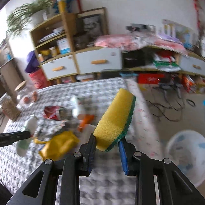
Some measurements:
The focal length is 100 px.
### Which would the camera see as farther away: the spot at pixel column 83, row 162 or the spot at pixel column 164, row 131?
The spot at pixel column 164, row 131.

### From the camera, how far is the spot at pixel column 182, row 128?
Around 20.0 in.

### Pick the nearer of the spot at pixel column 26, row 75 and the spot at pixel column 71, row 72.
The spot at pixel column 71, row 72.

